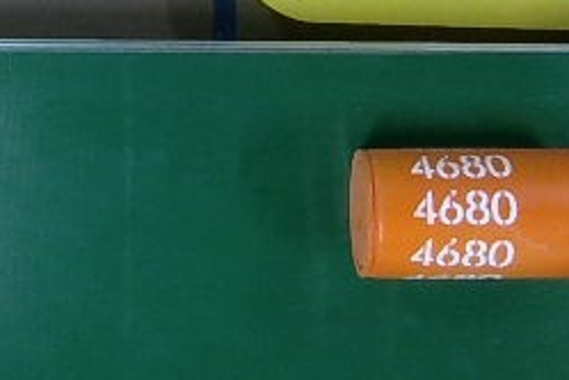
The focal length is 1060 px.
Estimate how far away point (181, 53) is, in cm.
39.5
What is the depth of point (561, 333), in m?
0.407
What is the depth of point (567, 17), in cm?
43.2
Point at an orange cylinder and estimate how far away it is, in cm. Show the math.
Position in the image: (465, 214)
Opposite edges: (476, 149), (476, 278)
Span in pixels = 278 - 149 = 129 px
Physical span ≈ 4.5 cm
Depth = focal length × physical span / span in pixels = 1060 × 4.5 / 129 = 37.0 cm
